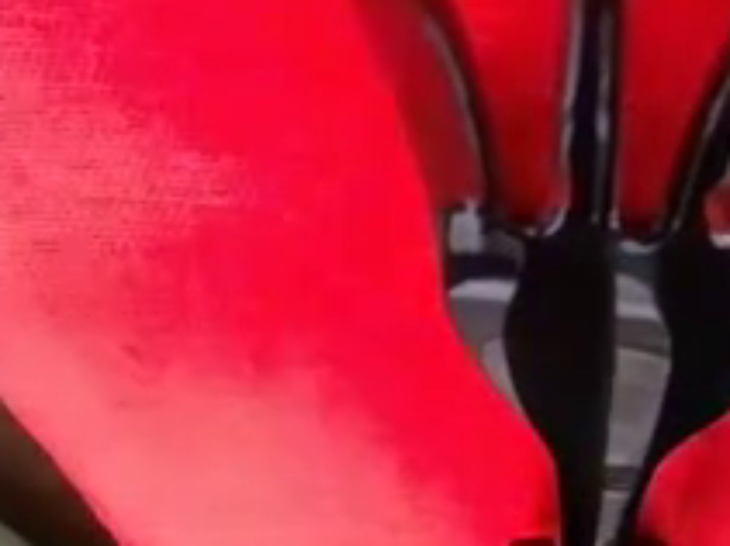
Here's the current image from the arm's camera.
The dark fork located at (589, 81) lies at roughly 7.8 centimeters from the camera.
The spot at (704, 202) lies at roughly 8.2 centimeters from the camera.
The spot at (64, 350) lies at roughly 11.2 centimeters from the camera.
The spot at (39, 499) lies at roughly 15.1 centimeters from the camera.
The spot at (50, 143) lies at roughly 9.2 centimeters from the camera.
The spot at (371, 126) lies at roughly 8.7 centimeters from the camera.
